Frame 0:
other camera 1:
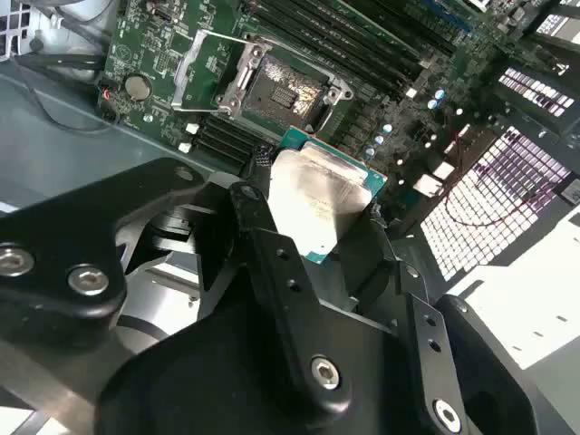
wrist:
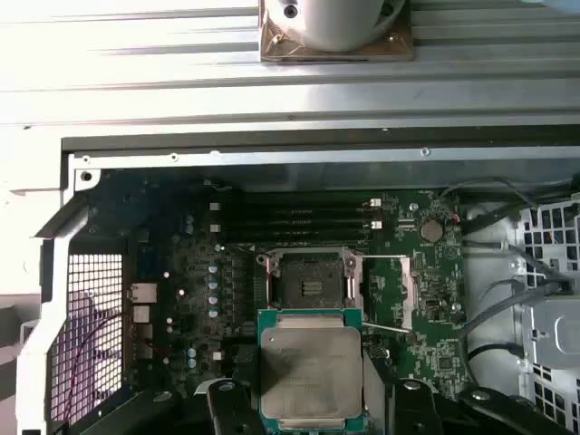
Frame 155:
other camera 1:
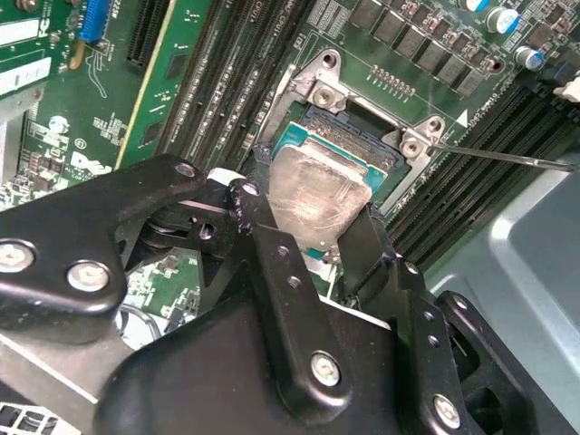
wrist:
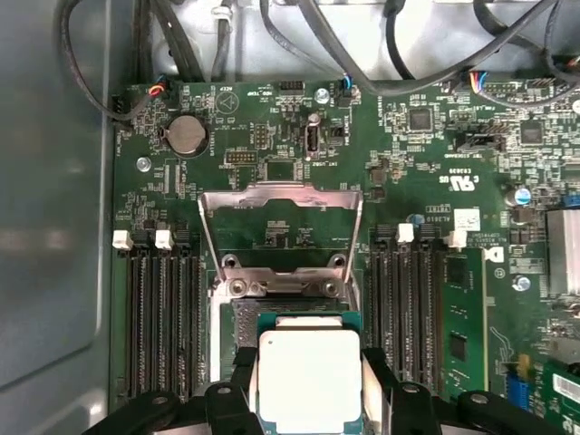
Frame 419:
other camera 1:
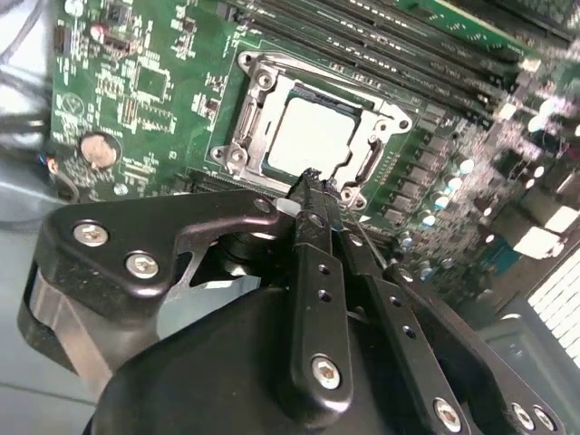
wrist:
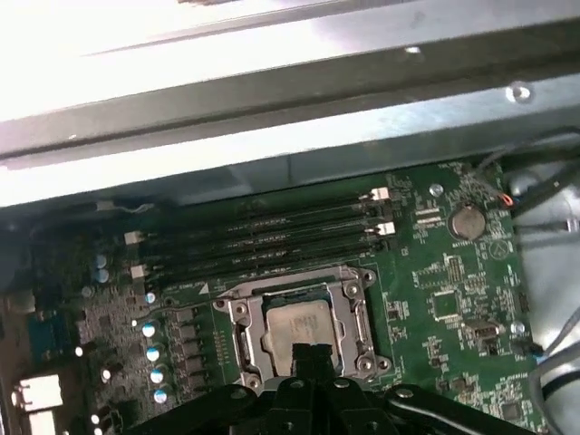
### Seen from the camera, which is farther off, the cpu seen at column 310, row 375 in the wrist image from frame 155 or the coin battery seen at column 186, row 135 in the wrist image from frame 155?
the coin battery

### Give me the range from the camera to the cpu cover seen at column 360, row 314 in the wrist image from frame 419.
0.22 m

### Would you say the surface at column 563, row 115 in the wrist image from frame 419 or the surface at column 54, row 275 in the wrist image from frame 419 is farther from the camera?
the surface at column 54, row 275 in the wrist image from frame 419

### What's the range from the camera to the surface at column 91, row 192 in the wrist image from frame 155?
0.17 m

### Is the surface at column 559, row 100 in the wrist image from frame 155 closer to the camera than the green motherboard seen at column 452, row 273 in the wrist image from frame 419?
yes

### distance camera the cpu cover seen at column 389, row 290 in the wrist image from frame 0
0.34 m

